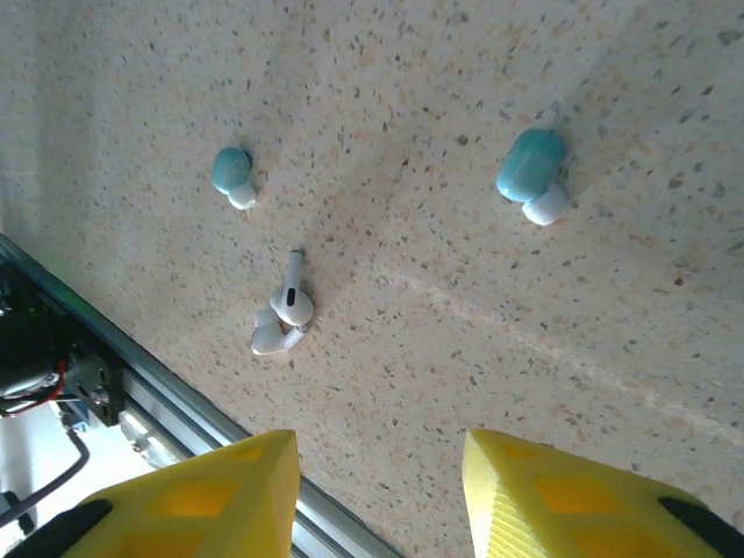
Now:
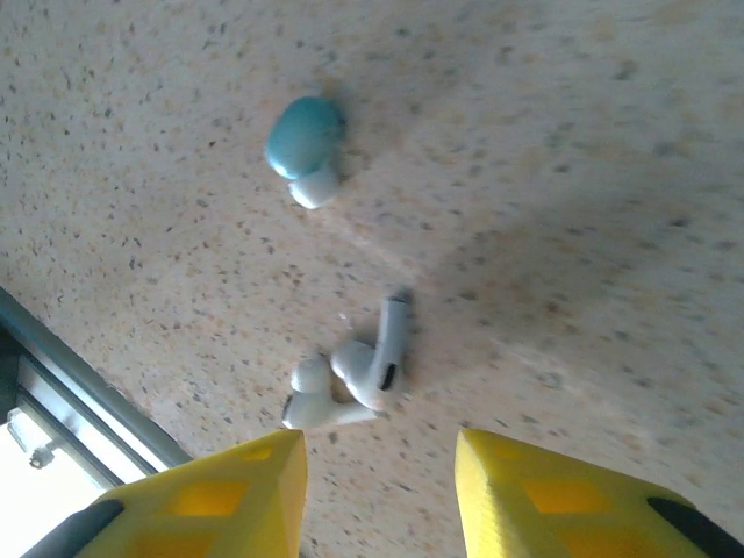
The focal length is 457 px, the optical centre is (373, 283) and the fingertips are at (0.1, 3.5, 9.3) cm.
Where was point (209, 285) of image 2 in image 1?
[211, 278]
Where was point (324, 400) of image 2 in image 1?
[274, 332]
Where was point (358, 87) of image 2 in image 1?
[254, 136]
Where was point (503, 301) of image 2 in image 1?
[346, 237]
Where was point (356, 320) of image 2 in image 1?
[283, 275]
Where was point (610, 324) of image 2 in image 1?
[397, 233]
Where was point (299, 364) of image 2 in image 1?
[258, 312]
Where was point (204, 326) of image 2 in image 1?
[213, 307]
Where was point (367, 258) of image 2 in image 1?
[280, 233]
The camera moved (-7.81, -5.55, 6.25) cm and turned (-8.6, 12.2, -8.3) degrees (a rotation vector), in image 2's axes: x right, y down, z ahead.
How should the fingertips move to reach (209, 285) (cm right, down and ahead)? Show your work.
Same point in image 1: (211, 278)
Lens distortion: small
Without the rotation = (211, 278) rotated by (8.6, -12.2, 8.3) degrees = (95, 170)
Disparity in y = 170 − 285 = -115 px
Pixels from centre = 170 − 283 = -113 px
Depth = (focal length × move down − pixels from centre × move ahead) / disparity = (457 × (-5.55) − (-113) × 6.25) / (-115) = (-2536.35 − (-706.25)) / (-115) = -1830.1 / (-115) = 15.9 cm
Right of the camera = (x − centre x) × depth / focal length = (209 − 373) × 15.9 / 457 = -5.7 cm
Down from the camera = (y − centre y) × depth / focal length = (285 − 283) × 15.9 / 457 = 0.1 cm
From the fingertips = (right, down, depth) − fingertips = (-5.7, 0.1, 15.9) − (0.1, 3.5, 9.3) = (-5.8, -3.4, 6.6) cm
Between the fingers? no
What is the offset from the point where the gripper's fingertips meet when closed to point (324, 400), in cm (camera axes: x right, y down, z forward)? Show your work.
Same point in image 1: (274, 332)
Lens distortion: small
Without the rotation = (274, 332) rotated by (8.6, -12.2, 8.3) degrees = (165, 241)
Disparity in x = 165 − 324 = -159 px
Pixels from centre = 165 − 373 = -208 px
Depth = (focal length × move right − pixels from centre × move ahead) / disparity = (457 × (-7.81) − (-208) × 6.25) / (-159) = (-3569.17 − (-1300)) / (-159) = -2269.17 / (-159) = 14.3 cm
Right of the camera = (x − centre x) × depth / focal length = (324 − 373) × 14.3 / 457 = -1.5 cm
Down from the camera = (y − centre y) × depth / focal length = (400 − 283) × 14.3 / 457 = 3.7 cm
From the fingertips = (right, down, depth) − fingertips = (-1.5, 3.7, 14.3) − (0.1, 3.5, 9.3) = (-1.6, 0.2, 5.0) cm
Between the fingers? no
